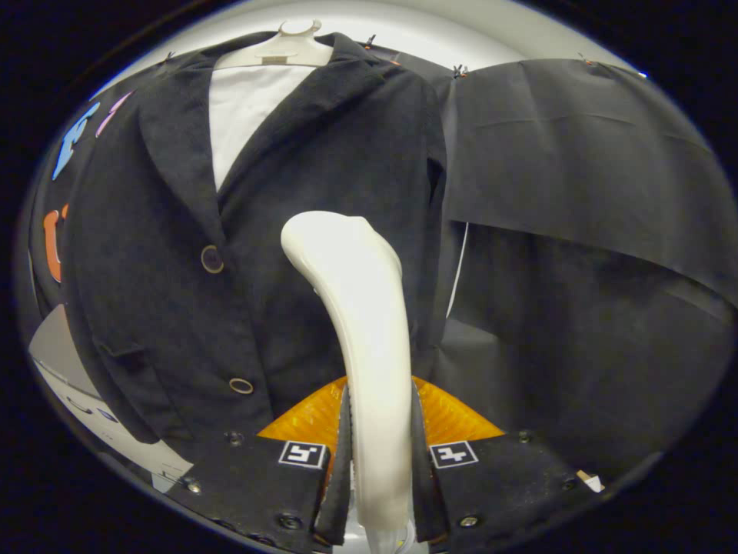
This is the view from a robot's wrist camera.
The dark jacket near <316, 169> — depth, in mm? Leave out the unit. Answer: 192
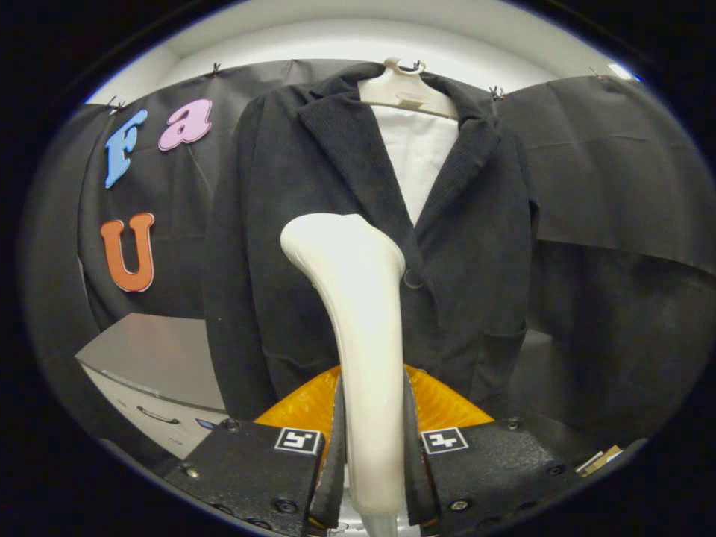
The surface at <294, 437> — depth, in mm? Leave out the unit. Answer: 62
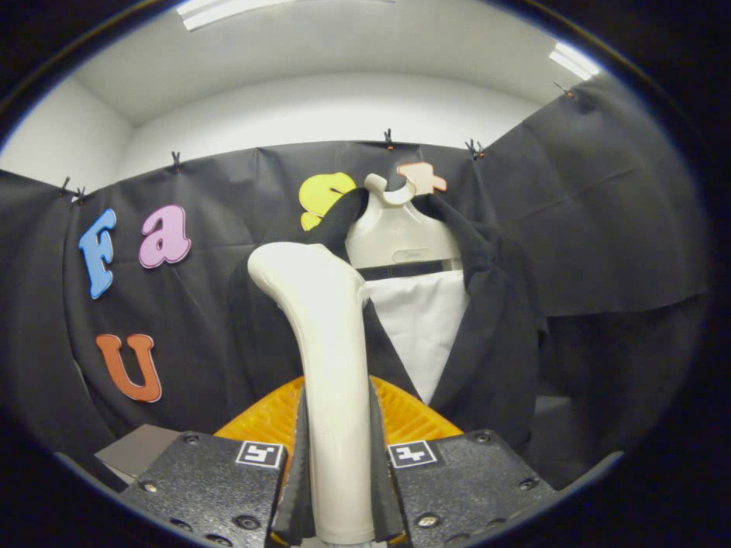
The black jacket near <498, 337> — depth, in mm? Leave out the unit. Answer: 246
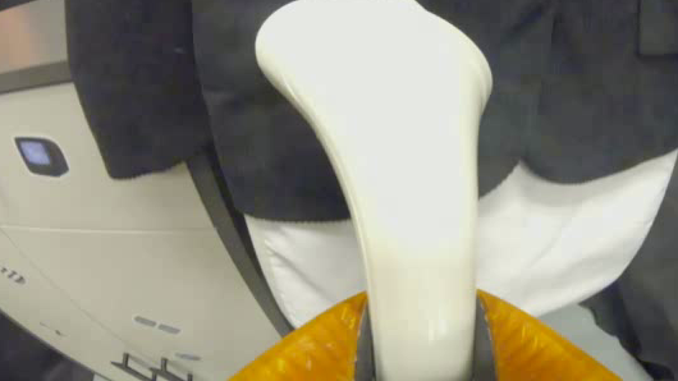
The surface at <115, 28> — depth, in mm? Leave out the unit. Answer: 187
